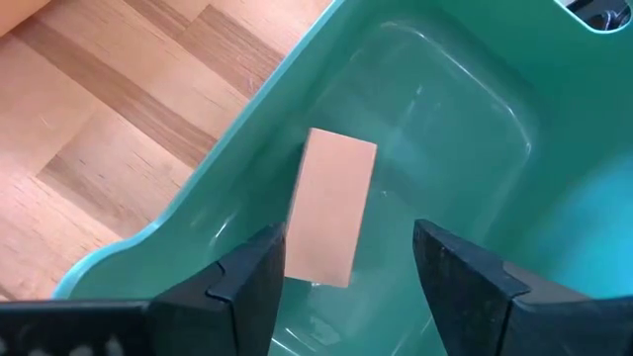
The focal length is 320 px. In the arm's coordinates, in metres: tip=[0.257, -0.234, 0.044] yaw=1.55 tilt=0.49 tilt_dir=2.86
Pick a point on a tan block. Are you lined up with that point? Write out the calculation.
Tan block: pixel (329, 207)
Spot straight below the gripper: (340, 230)
Offset right in the picture ≈ -0.005 m
Offset up in the picture ≈ 0.010 m
Picture right, in the arm's axes = (cos(yaw), sin(yaw)) = (cos(1.55), sin(1.55)) = (0.021, 1.000)
Picture up, in the arm's axes = (-sin(yaw), cos(yaw)) = (-1.000, 0.021)
Move = offset right * picture right + offset up * picture up = -0.005 * (0.021, 1.000) + 0.010 * (-1.000, 0.021) = (-0.010, -0.005) m
Target = tip + move = (0.257, -0.234) + (-0.010, -0.005) = (0.247, -0.239) m
Length of the move = sqrt((-0.010)^2 + (-0.005)^2) = 0.011 m
Lined up (within 0.02 m)? 0.011 < 0.02, so yes
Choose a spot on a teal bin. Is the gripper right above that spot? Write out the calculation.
Teal bin: pixel (475, 129)
Spot straight below the gripper: (340, 230)
Offset right in the picture ≈ 0.080 m
Offset up in the picture ≈ 0.054 m
Picture right, in the arm's axes = (cos(yaw), sin(yaw)) = (cos(1.55), sin(1.55)) = (0.021, 1.000)
Picture up, in the arm's axes = (-sin(yaw), cos(yaw)) = (-1.000, 0.021)
Move = offset right * picture right + offset up * picture up = 0.080 * (0.021, 1.000) + 0.054 * (-1.000, 0.021) = (-0.052, 0.081) m
Target = tip + move = (0.257, -0.234) + (-0.052, 0.081) = (0.205, -0.153) m
Length of the move = sqrt((-0.052)^2 + 0.081^2) = 0.096 m
Lined up (within 0.02 m)? 0.096 >= 0.02, so no
